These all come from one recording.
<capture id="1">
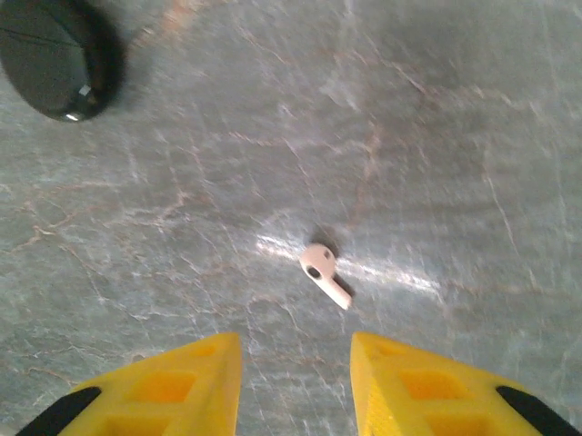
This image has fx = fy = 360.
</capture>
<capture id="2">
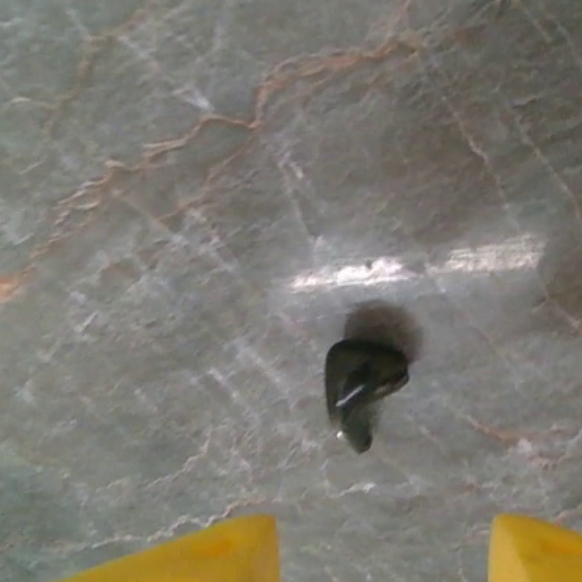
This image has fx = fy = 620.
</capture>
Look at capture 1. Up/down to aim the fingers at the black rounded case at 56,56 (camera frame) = Up
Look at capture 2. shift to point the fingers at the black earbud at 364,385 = 0.4 cm left / 0.9 cm up
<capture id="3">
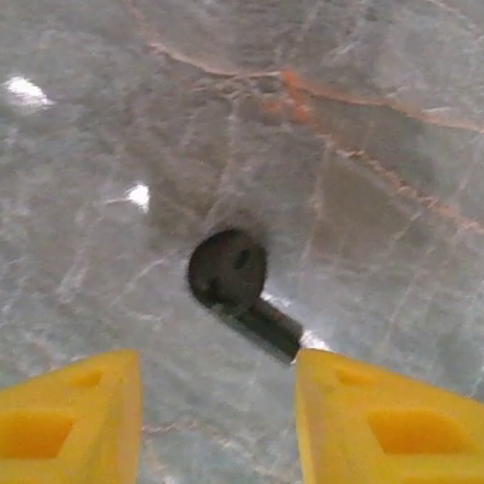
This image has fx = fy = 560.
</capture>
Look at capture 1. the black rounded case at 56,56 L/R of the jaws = Left
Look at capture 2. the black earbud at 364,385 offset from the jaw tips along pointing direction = 3.0 cm
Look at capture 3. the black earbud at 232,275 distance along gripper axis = 1.9 cm
